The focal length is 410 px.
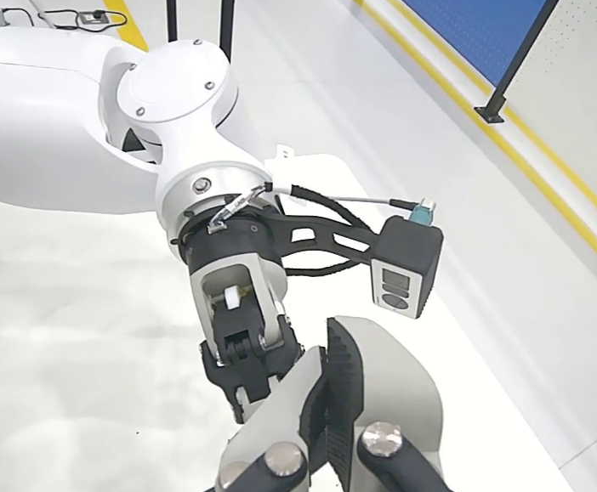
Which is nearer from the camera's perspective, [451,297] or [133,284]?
[133,284]

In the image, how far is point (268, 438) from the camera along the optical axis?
0.090m

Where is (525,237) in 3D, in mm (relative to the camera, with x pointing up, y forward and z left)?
(31, 1537, -862)

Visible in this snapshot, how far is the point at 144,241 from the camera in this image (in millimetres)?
544

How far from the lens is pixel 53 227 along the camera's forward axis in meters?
0.529

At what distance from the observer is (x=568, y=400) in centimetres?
112.4

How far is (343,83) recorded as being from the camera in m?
1.939

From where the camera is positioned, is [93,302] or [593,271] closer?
[93,302]

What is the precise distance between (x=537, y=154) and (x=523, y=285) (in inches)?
29.33

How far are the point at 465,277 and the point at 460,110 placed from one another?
1046 millimetres

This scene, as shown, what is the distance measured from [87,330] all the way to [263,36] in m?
1.908

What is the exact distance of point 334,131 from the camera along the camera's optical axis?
1.699 meters

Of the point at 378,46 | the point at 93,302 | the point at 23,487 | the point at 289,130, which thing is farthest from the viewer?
the point at 378,46

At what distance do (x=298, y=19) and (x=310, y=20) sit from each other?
0.067 metres

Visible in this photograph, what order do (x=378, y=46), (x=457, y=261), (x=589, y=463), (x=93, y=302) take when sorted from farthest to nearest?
(x=378, y=46) → (x=457, y=261) → (x=589, y=463) → (x=93, y=302)

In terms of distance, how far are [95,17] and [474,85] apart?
168.4cm

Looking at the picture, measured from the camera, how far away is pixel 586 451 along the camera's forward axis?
1.028 meters

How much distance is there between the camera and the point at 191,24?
6.599 ft

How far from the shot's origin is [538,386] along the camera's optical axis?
113.6cm

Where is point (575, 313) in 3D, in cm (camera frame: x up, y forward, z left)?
(-23.4, 135.0, -97.2)

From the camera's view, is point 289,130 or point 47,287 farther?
point 289,130

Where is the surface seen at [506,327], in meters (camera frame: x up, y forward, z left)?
(-0.265, 1.253, -0.662)

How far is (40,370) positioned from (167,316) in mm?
132
